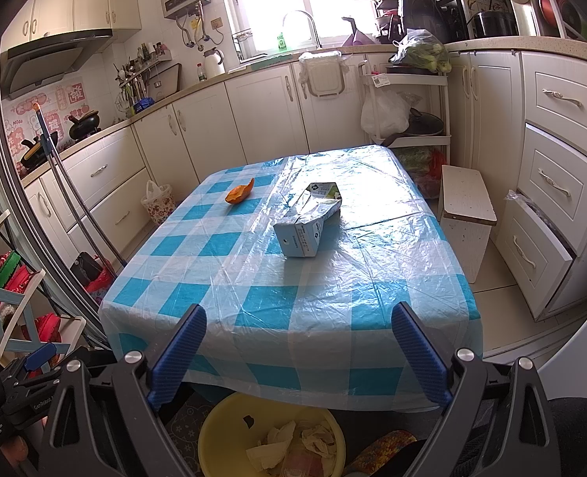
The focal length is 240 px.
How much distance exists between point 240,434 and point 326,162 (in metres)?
0.601

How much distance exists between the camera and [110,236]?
1.119 metres

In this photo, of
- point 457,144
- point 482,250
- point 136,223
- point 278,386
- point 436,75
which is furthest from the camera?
point 136,223

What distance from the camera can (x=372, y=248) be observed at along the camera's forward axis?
0.272 metres

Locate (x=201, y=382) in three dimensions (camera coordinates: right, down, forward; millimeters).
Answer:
(-138, 212, 293)

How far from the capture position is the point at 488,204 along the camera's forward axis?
549 millimetres

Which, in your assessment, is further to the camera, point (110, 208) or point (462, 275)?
point (110, 208)

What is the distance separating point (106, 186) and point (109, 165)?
132 mm

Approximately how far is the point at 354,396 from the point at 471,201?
65.5 centimetres

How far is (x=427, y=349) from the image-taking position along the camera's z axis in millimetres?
72

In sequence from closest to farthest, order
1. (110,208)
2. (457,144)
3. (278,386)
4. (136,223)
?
(278,386) < (457,144) < (110,208) < (136,223)

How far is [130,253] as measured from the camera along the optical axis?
1.270 metres

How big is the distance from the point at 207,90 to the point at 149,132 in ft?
1.696

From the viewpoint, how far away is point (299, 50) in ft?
4.381

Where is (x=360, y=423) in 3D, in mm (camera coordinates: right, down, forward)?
(135, 376, 370)

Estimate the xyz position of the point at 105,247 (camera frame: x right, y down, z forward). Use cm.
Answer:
(-107.8, 5.1, 107.5)

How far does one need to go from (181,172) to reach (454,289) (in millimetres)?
1617

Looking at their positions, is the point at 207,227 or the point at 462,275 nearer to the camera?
the point at 462,275

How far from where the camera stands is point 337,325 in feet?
0.656

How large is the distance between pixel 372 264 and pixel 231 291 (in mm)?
161

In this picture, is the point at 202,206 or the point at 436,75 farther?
the point at 436,75

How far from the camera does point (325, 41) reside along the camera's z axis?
1.237 m

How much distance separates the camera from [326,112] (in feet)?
3.590
